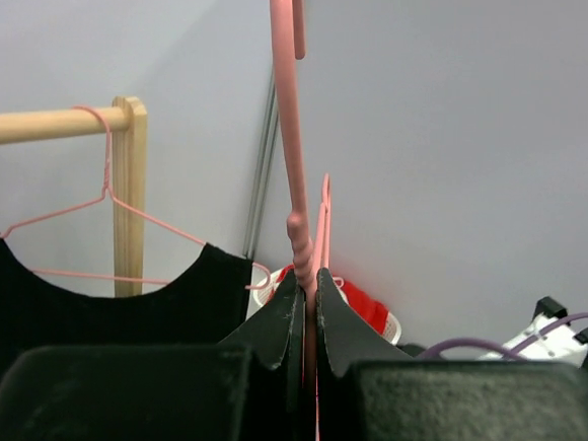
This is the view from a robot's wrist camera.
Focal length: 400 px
Between the surface at (236, 204) and the surface at (124, 311), the one that lies farther from the camera is the surface at (236, 204).
distance from the surface at (389, 96) to the surface at (314, 106) is roughly 8.0 inches
The camera is separated from the surface at (481, 87) by 29.6 inches.
From where the picture was taken, the surface at (547, 203) is about 28.9 inches away.
The surface at (389, 96) lies at roughly 34.1 inches from the camera.
